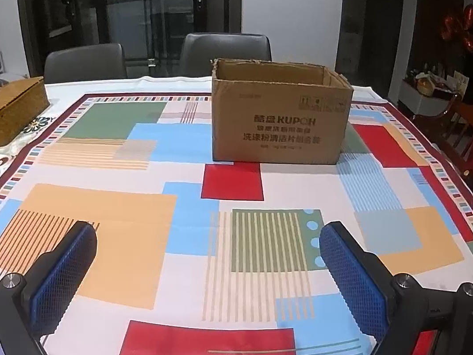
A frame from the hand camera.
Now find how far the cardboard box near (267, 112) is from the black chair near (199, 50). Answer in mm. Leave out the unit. 766
